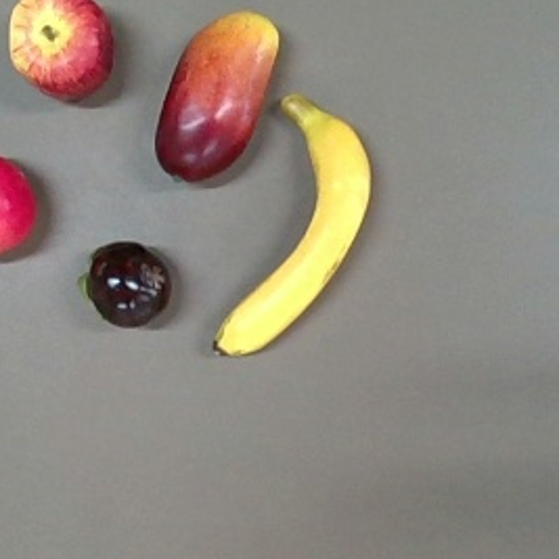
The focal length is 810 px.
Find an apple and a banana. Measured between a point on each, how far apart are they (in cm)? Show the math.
Apple: at (61, 42), depth ~ 53.2 cm
Banana: at (331, 229), depth ~ 56.2 cm
Gap across the image ~ 21.6 cm
Depth gap = 56.2 - 53.2 = 3.0 cm
Straight-line distance = sqrt(gap across the image**2 + depth gap**2) = sqrt(21.6**2 + 3.0**2) = 21.8 cm
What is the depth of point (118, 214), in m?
0.606
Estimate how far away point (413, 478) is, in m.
0.619
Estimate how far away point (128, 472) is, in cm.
63.2
